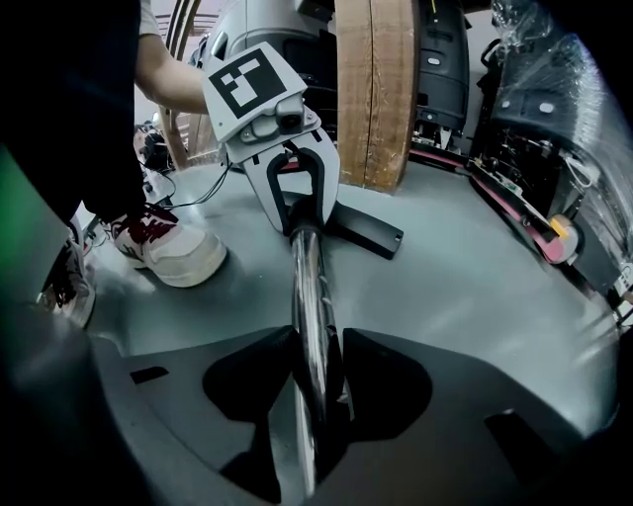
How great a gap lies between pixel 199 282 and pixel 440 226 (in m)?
0.41

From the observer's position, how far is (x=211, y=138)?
832mm

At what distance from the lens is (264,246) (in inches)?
8.62

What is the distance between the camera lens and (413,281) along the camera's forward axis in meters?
0.17

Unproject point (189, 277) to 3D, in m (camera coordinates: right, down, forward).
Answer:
(-0.167, 0.030, 0.159)

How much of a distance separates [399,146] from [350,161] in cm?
11.7

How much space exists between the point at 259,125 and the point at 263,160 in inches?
1.45

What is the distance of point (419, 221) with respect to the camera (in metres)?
0.25

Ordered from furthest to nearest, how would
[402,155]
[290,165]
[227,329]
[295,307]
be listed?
[290,165], [402,155], [227,329], [295,307]

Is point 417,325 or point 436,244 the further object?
point 436,244

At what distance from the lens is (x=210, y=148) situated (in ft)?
2.93

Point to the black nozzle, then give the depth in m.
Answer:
(368, 232), 0.196 m

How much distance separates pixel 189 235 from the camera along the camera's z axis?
6.76 inches

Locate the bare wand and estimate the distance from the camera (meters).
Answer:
[308, 296], 0.111 meters

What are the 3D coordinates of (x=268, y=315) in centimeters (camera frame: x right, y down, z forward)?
(-5.2, 6.5, 14.6)

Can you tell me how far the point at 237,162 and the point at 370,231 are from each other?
0.18 metres

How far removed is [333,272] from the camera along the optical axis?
182 millimetres

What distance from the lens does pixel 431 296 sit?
0.488 feet

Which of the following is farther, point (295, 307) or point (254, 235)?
point (254, 235)
